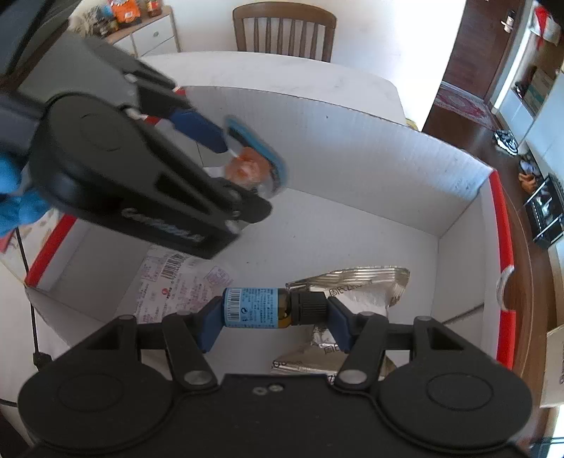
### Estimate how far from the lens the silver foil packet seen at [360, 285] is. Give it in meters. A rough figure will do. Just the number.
0.18

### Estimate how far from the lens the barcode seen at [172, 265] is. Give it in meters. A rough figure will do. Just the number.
0.18

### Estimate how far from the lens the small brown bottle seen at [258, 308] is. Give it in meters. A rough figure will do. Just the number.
0.13

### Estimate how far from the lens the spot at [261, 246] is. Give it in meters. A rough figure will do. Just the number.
0.24

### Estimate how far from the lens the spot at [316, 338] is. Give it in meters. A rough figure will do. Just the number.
0.16

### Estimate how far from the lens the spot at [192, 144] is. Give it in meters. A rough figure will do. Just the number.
0.25

